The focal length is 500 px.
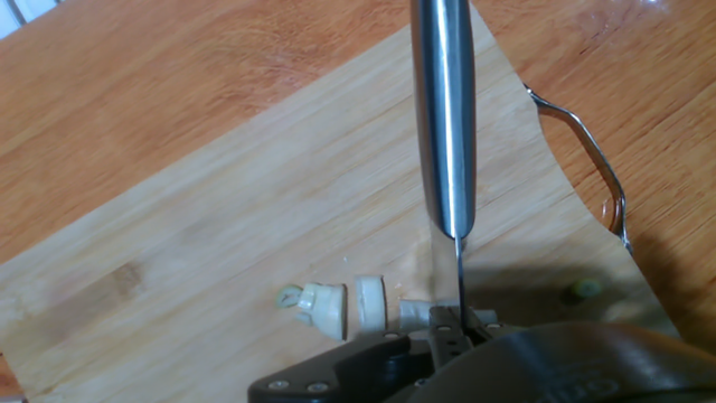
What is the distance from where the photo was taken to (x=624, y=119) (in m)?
0.306

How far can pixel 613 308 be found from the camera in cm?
28.4

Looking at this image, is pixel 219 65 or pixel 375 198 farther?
pixel 219 65

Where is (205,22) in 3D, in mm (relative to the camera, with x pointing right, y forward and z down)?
(-99, 315, -112)

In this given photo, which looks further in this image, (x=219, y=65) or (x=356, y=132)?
(x=219, y=65)

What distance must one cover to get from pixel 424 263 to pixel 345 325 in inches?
2.21

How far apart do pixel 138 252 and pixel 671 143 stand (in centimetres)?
32.0

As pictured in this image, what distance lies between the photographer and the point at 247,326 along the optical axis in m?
0.286

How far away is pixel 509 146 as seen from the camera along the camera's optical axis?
29.0 cm

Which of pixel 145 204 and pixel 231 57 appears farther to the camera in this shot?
pixel 231 57

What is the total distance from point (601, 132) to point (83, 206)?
12.48 inches

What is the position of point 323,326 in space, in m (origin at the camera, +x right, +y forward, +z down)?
(-0.022, 0.271, 0.066)

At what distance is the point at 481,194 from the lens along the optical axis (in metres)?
0.289

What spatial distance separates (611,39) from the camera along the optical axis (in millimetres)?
310

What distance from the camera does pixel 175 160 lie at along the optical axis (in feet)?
1.017

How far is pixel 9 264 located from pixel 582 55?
359 millimetres

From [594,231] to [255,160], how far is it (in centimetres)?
19.7

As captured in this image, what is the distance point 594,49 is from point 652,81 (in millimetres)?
40

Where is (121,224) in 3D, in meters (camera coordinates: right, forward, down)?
(-0.140, 0.291, 0.012)

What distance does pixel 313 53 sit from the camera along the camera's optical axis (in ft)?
1.024

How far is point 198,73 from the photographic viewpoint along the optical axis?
31.3 centimetres
